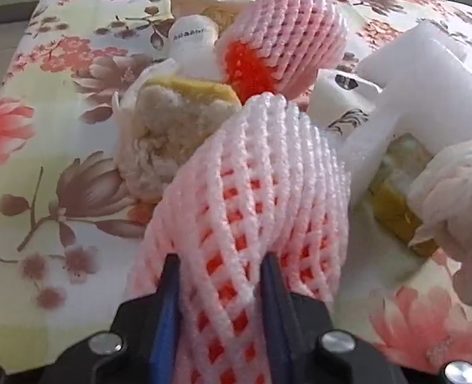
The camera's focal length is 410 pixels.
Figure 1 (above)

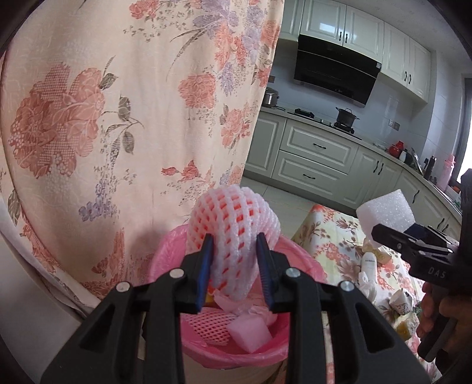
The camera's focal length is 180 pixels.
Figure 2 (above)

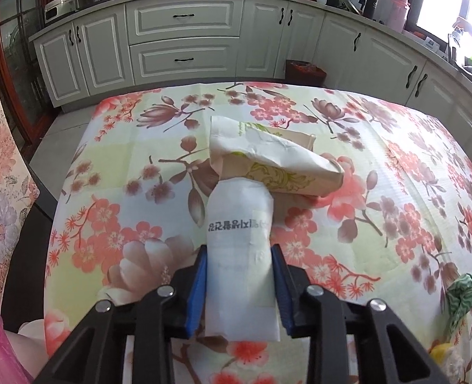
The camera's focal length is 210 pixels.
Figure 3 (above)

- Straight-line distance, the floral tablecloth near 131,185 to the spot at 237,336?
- about 13.8 cm
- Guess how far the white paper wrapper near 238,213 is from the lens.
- about 11.8 cm
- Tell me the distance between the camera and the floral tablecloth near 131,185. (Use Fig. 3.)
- about 16.2 cm
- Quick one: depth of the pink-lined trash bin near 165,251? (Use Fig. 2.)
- about 23.8 cm
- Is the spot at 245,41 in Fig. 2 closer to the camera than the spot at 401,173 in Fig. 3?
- no
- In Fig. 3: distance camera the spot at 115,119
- about 21.5 cm
